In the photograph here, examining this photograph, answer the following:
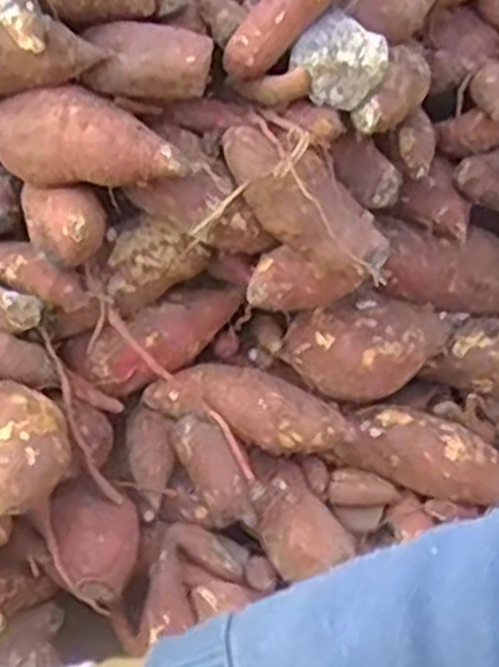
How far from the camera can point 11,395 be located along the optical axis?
0.592m

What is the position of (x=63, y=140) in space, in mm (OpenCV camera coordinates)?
(-118, -122, 560)

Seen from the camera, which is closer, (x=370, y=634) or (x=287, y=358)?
(x=370, y=634)

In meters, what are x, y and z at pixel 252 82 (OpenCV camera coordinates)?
(0.002, -0.163, 0.587)

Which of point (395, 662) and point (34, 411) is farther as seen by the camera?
point (34, 411)

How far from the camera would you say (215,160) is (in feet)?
1.937

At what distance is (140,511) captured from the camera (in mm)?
678

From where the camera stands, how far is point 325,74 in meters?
0.579

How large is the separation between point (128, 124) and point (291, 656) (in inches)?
14.68

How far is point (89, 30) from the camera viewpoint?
55.6 centimetres

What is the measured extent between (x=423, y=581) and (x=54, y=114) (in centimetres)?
39.7

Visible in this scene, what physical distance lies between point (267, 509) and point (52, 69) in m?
0.364

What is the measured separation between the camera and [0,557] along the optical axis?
0.640 metres

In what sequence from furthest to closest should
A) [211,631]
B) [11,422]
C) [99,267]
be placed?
[99,267]
[11,422]
[211,631]

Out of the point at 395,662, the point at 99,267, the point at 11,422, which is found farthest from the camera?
the point at 99,267

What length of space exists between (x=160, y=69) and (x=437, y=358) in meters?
0.347

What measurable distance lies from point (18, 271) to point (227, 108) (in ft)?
0.608

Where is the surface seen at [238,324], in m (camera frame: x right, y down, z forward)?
(-0.009, -0.007, 0.709)

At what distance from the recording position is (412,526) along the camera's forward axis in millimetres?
723

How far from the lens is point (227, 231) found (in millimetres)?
606

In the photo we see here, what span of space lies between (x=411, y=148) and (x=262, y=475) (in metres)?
0.277

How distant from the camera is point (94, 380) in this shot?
2.246 ft

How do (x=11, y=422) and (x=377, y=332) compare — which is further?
(x=377, y=332)
